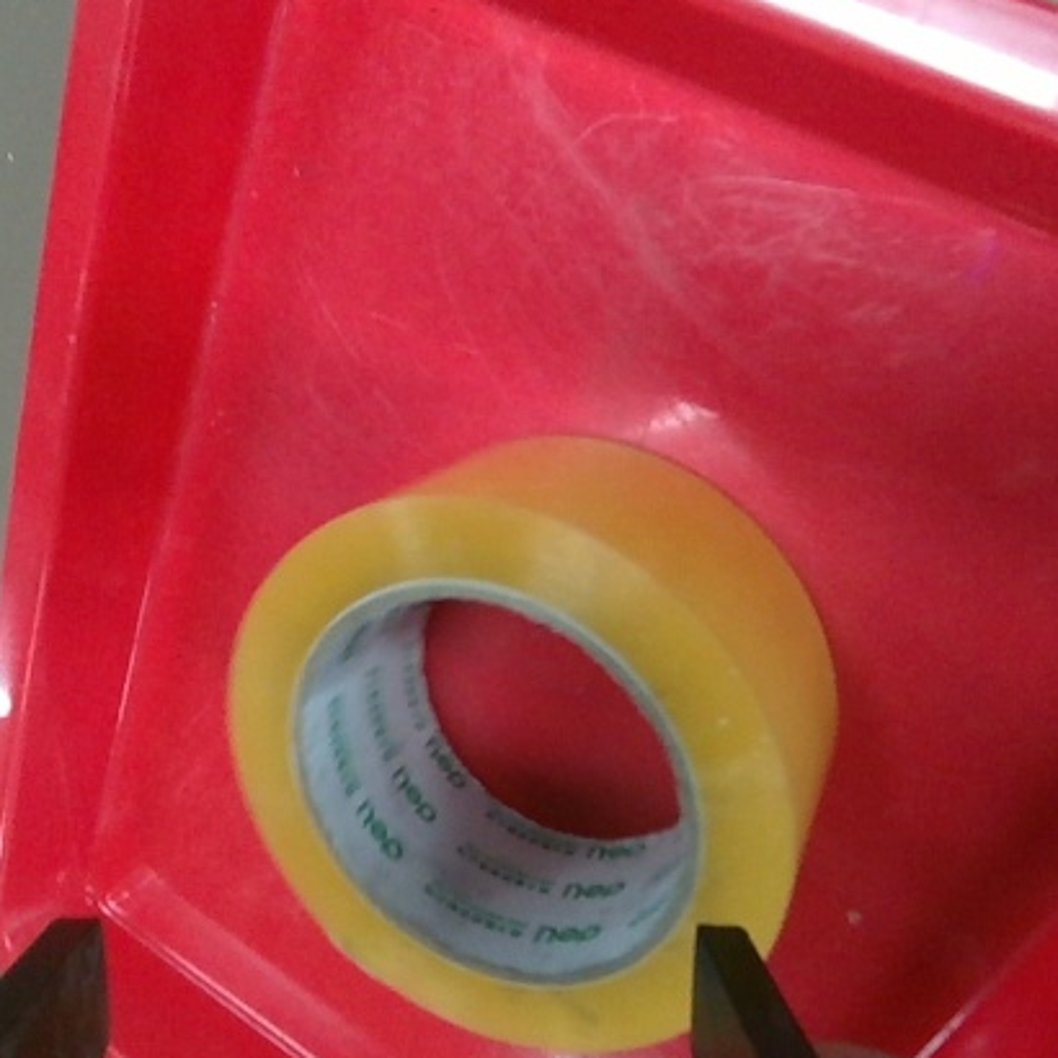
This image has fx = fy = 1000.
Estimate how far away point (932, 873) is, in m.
0.196
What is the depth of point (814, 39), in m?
0.141
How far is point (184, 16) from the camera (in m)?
0.187
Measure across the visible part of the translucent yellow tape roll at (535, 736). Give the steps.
True size: about 11.6 cm
Edges: (292, 883), (816, 621)
Apparent size = sqrt((816 - 292)^2 + (883 - 621)^2) = 586 px
